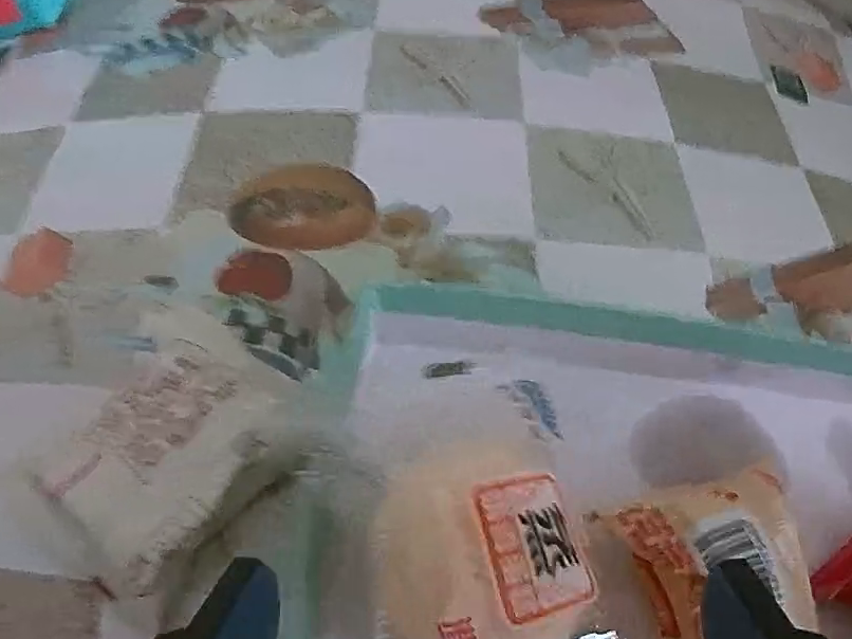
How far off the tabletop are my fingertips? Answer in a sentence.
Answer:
The tips are 0.048m up.
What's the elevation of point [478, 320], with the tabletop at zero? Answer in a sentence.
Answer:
It's 0.019m up.
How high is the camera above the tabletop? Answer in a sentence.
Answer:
It's 0.180m up.
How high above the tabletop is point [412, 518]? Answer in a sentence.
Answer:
Its height is 0.048m.
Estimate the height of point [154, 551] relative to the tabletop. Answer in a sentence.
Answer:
Its height is 0.018m.
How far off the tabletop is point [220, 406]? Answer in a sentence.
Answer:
It's 0.017m up.
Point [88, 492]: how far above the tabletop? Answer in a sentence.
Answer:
It's 0.019m up.
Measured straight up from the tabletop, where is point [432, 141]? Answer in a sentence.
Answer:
Its height is 0.000m.
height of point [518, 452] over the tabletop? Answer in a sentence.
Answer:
It's 0.046m up.
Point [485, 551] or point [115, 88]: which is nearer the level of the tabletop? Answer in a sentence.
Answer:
Point [115, 88] is lower.
